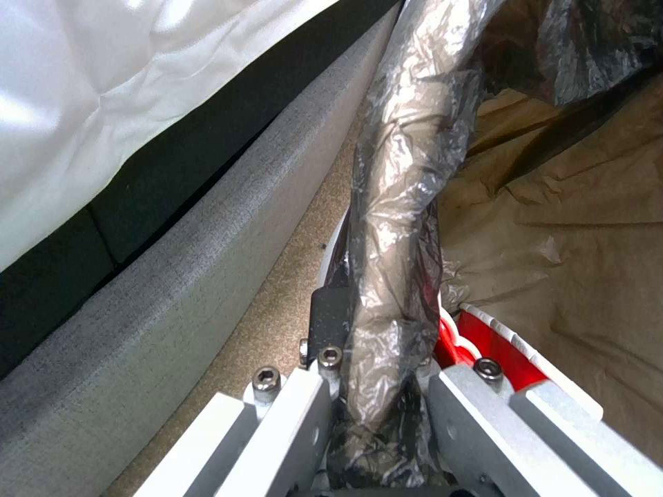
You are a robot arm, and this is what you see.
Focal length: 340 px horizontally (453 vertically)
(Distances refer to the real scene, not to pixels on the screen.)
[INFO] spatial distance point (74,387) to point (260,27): 10.4 inches
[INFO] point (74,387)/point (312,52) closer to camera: point (74,387)
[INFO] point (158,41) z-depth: 7.9 inches
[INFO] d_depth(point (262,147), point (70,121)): 10.1 inches
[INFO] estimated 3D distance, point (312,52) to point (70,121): 12.9 inches
